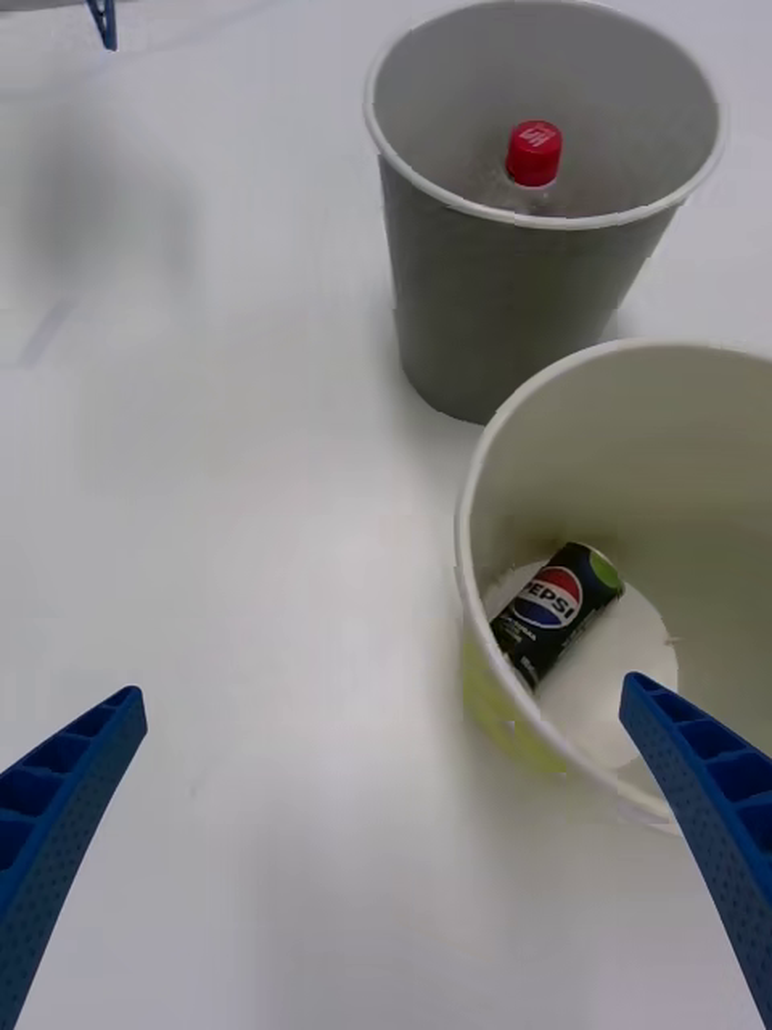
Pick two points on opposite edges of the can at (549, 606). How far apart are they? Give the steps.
Real span ≈ 4.9 cm
Edges: (525, 584), (579, 634)
Span in the image = √((579 - 525)² + (634 - 584)²) = 74 px
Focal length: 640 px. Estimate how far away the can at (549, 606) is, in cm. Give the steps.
Distance from the camera = focal length · real span / span in the image = 640 · 4.9 / 74 = 42.4 cm
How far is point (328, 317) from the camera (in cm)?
57.2
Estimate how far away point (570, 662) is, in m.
0.453
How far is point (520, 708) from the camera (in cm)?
21.8
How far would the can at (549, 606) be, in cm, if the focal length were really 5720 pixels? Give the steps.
Distance from the camera = focal length · real span / span in the image = 5720 · 4.9 / 74 = 378.8 cm
